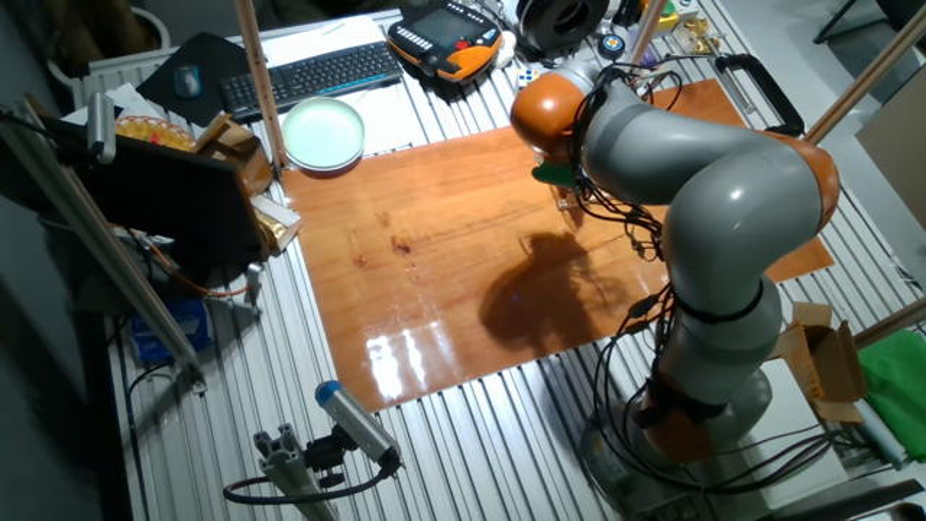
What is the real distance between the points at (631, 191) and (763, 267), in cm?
20.3
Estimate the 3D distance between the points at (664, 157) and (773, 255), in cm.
19.0
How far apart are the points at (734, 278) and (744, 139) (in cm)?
18.0
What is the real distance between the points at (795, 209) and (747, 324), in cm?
16.5
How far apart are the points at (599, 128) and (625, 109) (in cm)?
4.2
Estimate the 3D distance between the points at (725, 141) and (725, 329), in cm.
23.2
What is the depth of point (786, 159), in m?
0.726
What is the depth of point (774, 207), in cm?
70.3
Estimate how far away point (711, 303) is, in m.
0.776
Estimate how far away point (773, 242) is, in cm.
71.3
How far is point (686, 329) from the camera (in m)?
0.872
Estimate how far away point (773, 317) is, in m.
0.823
